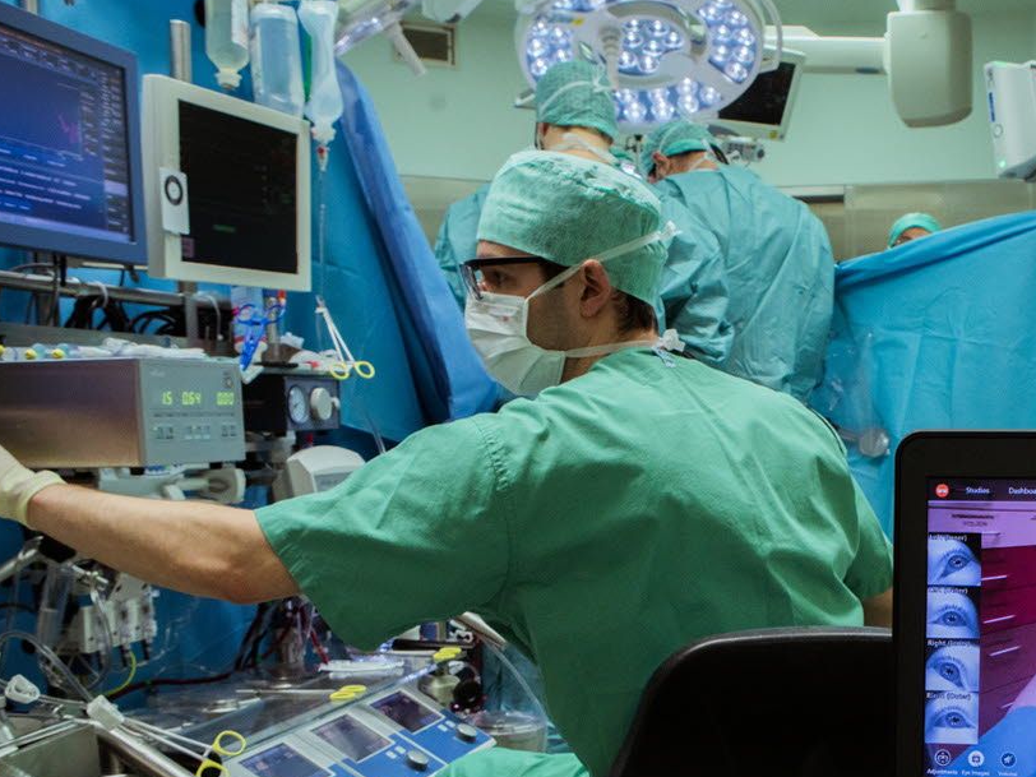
the white face mask at <521, 350> → the green surgical cap at <577, 216> length (meters) ... 0.15
the green surgical cap at <577, 216> camera range (meters) ... 1.87
